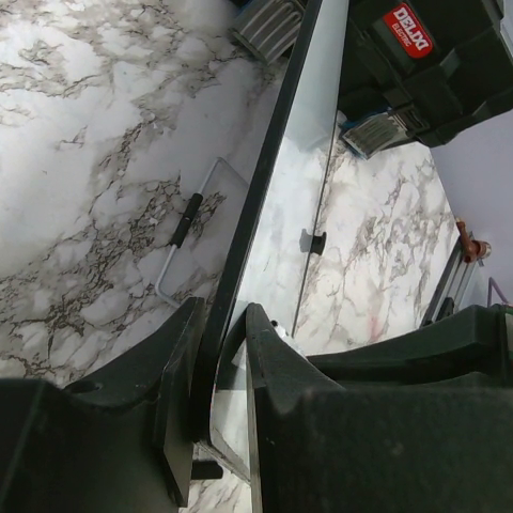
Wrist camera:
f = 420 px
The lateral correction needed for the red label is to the right.
